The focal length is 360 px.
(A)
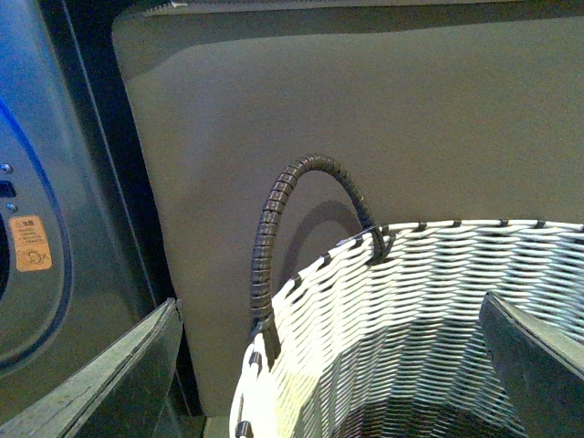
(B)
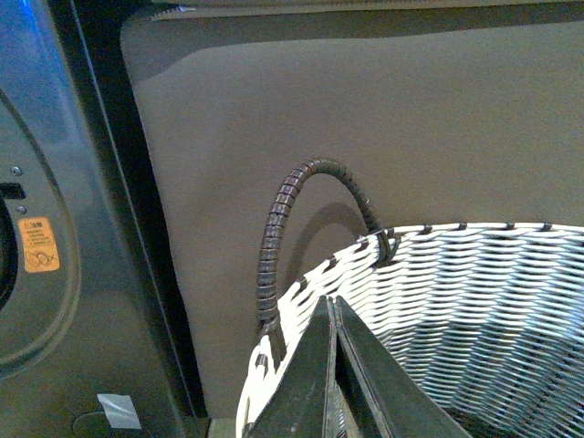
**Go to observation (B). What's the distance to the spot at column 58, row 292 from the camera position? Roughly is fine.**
37 centimeters.

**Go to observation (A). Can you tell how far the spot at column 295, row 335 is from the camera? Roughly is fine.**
25 centimeters.

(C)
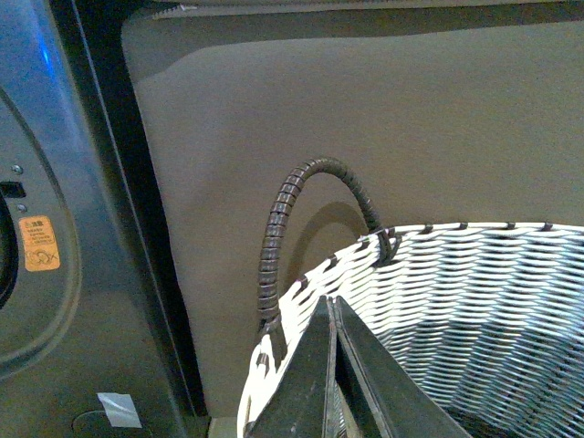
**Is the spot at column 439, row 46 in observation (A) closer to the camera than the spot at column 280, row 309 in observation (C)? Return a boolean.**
False

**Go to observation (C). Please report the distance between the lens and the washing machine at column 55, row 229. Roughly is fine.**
33 centimeters.

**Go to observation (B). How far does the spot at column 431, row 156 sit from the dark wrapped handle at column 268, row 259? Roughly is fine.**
18 centimeters.

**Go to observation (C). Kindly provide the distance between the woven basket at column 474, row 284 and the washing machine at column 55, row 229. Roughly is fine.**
40 centimeters.

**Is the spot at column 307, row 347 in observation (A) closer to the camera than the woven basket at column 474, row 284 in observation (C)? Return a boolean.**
True

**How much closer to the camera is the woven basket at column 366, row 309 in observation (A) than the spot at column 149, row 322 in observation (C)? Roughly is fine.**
5 centimeters.

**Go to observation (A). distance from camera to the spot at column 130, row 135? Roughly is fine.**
32 centimeters.

